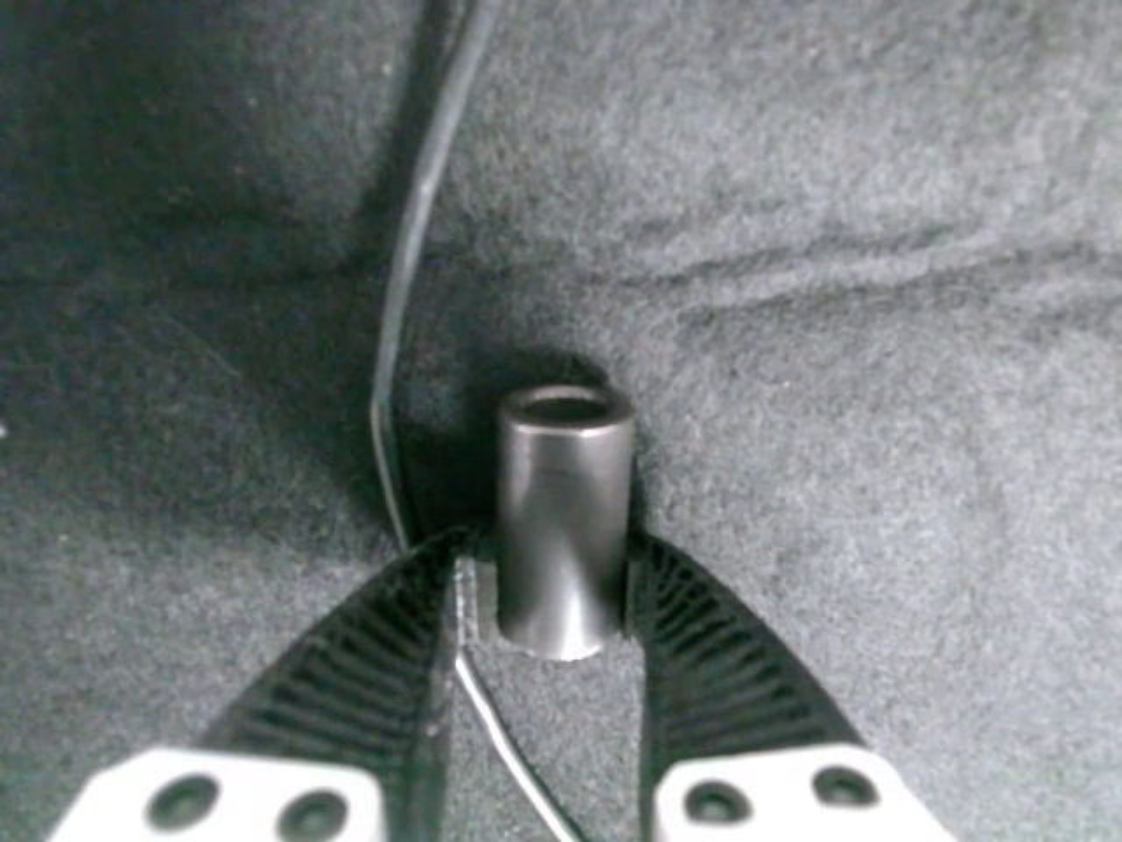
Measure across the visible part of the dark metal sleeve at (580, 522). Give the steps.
Actual span: about 2.1 cm
Edges: (497, 522), (628, 522)
Span in pixels = 628 - 497 = 131 px
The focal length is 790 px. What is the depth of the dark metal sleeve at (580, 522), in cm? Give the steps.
Depth = focal length * actual span / span in pixels = 790 * 2.1 / 131 = 12.7 cm
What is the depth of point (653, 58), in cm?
12.8
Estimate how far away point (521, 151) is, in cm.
13.3
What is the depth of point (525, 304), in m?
0.142
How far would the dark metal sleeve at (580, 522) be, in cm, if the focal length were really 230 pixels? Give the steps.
Depth = focal length * actual span / span in pixels = 230 * 2.1 / 131 = 3.7 cm
